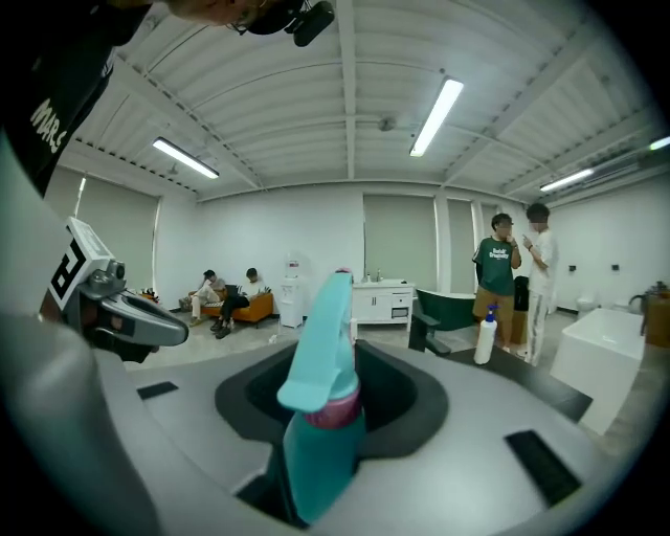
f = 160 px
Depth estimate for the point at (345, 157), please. Approx. 2.32 metres.
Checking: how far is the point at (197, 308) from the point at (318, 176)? Approx. 3.33 metres.
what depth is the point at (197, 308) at Approx. 2.27 metres.
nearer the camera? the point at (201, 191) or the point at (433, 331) The point at (433, 331).
